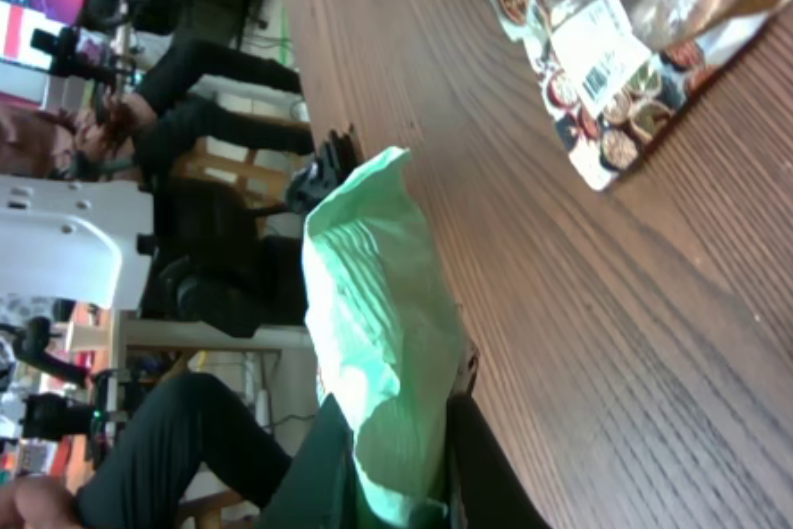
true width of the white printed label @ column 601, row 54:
1.4 inches
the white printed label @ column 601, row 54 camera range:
10.2 inches
